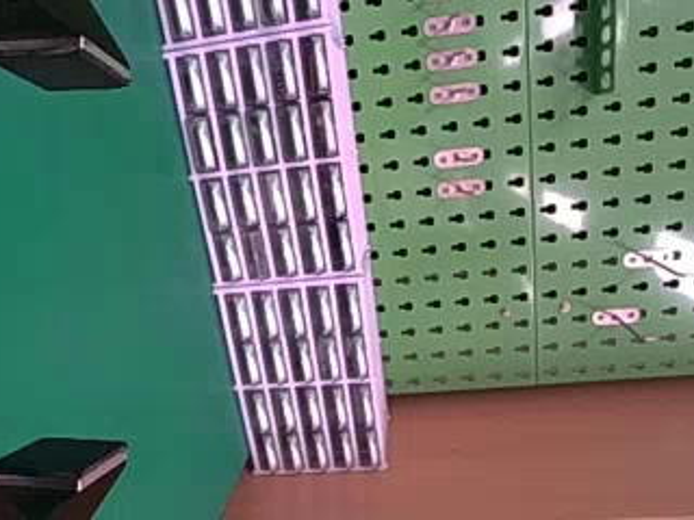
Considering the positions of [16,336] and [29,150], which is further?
[29,150]

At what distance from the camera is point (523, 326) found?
0.82 metres

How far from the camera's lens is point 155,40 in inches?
23.95

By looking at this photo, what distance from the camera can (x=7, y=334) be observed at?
35.8 cm

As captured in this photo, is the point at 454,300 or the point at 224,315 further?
the point at 454,300

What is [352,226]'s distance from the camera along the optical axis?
656 millimetres

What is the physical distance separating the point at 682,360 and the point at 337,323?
0.62m

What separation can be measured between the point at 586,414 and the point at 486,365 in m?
0.18

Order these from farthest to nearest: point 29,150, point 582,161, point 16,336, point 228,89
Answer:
1. point 582,161
2. point 228,89
3. point 29,150
4. point 16,336

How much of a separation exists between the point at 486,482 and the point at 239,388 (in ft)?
1.33

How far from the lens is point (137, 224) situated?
1.767 feet

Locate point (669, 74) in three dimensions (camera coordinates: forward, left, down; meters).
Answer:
(0.687, -0.484, -0.279)

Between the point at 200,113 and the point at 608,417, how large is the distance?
80.1 cm

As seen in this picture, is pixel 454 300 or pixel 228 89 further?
pixel 454 300

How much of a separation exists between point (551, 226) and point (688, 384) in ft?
1.29

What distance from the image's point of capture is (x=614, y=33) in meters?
0.63

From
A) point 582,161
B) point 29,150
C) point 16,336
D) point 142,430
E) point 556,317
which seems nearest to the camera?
point 16,336

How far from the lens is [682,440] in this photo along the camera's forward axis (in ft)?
2.29

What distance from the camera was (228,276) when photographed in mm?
705

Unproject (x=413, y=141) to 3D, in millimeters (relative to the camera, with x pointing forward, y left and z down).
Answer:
(760, -108, -192)

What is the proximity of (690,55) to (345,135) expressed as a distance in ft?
1.73

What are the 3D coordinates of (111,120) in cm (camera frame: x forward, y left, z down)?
(50.5, 25.1, -15.0)

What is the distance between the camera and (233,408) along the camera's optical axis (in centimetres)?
74.5
